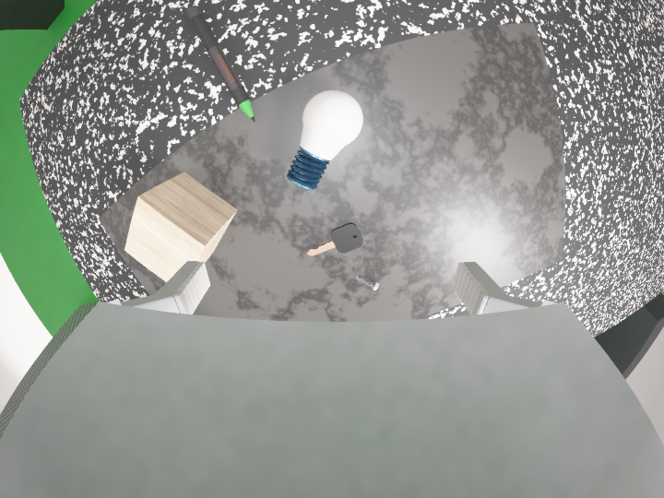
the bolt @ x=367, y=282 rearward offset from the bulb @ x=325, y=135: 3.9 inches
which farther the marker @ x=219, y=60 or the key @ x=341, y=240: the key
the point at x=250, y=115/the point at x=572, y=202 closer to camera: the point at x=250, y=115
